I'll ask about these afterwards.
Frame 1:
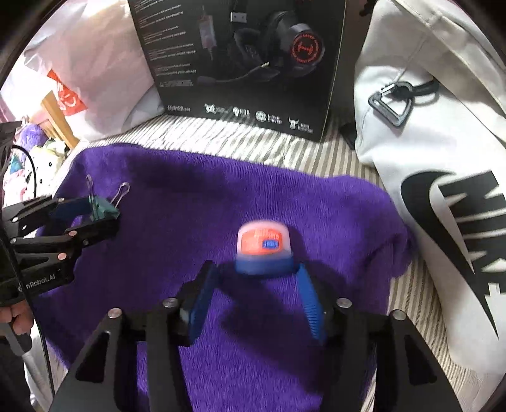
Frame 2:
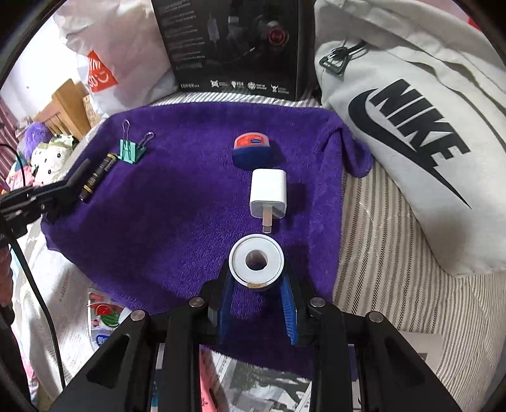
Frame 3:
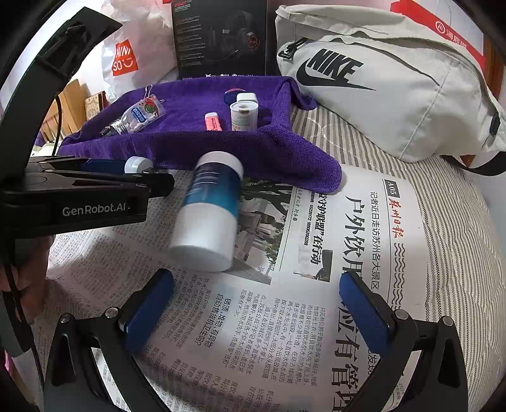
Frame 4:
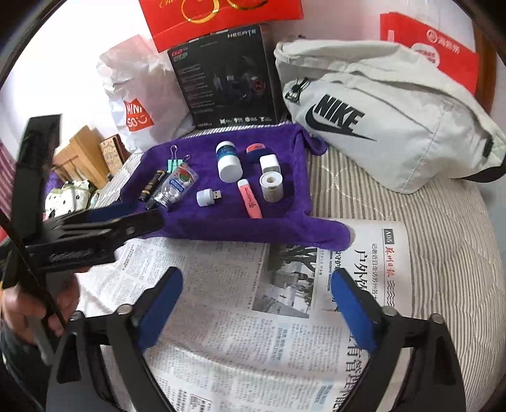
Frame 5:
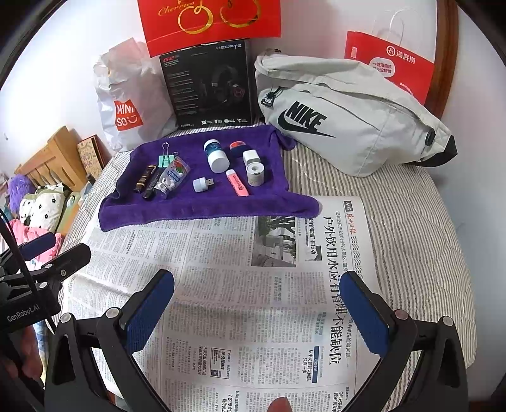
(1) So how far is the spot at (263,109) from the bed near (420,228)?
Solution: 43.0 centimeters
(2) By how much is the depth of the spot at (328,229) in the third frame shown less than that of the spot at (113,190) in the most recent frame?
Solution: 24.4 centimeters
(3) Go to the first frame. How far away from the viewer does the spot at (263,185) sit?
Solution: 12.7 centimeters
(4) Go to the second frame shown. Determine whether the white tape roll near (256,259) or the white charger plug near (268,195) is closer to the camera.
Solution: The white tape roll
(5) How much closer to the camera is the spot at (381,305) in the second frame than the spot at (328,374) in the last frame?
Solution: 4.3 centimeters
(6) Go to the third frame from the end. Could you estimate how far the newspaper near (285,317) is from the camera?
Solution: 9.6 centimeters
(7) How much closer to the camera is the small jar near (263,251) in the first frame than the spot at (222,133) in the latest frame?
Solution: 28.7 centimeters
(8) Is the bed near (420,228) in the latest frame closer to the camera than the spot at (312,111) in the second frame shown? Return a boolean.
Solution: False
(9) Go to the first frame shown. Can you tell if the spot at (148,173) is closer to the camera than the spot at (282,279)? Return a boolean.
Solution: False
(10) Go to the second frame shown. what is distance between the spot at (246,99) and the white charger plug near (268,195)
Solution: 19.6 centimeters
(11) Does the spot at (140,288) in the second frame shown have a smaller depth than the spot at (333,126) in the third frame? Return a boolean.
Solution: True
